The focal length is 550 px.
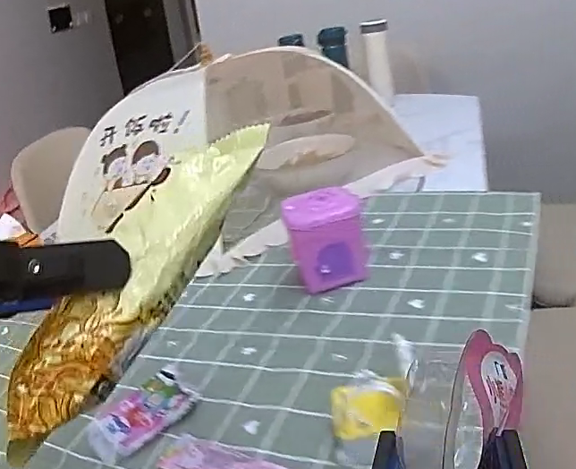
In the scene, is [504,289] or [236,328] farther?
[236,328]

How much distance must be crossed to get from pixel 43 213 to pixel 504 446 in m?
1.655

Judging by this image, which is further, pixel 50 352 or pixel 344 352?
pixel 344 352

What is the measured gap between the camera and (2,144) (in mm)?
2666

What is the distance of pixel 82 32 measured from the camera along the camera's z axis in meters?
3.280

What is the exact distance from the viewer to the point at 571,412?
0.758 metres

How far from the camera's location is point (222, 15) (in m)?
2.241

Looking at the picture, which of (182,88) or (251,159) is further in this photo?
(182,88)

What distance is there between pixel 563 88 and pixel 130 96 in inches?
67.92

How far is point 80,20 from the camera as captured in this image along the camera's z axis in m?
3.252

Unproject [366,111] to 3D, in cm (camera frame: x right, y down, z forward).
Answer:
(12.3, -20.5, 90.2)

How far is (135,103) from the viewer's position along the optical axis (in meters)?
0.864

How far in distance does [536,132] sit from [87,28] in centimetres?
284.2

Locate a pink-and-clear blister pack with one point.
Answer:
(476, 427)

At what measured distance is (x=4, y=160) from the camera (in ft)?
8.779

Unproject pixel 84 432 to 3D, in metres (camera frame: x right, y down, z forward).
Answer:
(-0.207, 0.178, 0.489)

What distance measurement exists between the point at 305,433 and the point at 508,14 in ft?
6.440

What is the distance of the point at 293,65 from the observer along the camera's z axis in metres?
0.917
